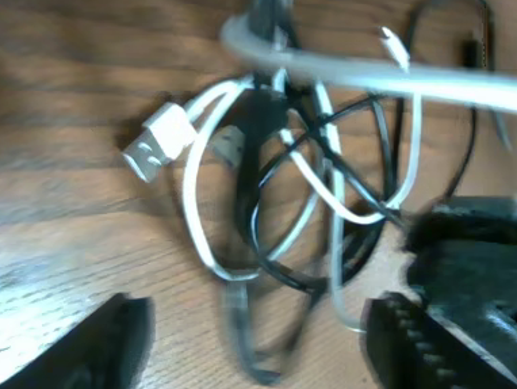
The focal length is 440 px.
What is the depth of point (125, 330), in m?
0.09
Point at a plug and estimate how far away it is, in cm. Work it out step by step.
Location: (154, 149)
Edges: (131, 167), (186, 115)
Size in the image = √((186 - 131)² + (167 - 115)²) = 76 px
Real size ≈ 2.6 cm
Depth = focal length × real size / size in the image = 440 × 2.6 / 76 = 15.1 cm
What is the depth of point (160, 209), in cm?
15.8
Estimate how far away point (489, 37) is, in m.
0.32
